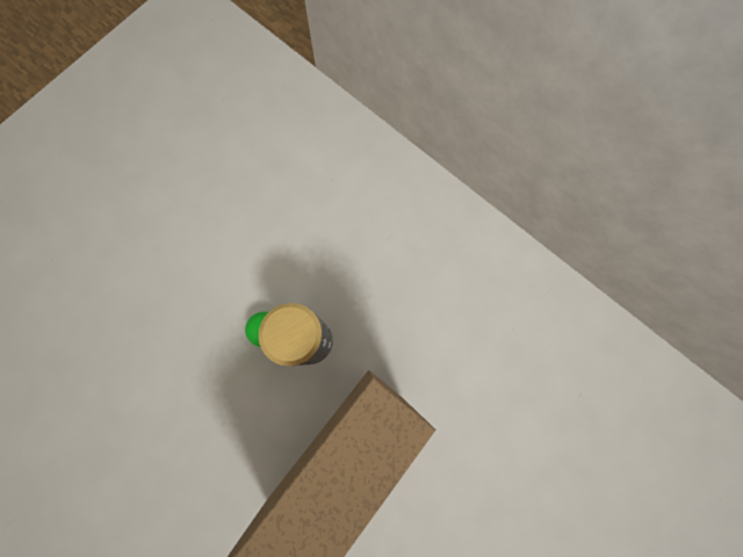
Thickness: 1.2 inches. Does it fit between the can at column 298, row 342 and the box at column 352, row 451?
Yes.
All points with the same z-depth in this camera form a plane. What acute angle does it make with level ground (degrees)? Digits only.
12
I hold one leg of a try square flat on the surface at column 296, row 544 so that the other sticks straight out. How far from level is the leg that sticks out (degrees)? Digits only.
90
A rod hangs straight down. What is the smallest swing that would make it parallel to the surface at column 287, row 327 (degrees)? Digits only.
90
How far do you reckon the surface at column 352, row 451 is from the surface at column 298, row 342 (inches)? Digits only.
4.9
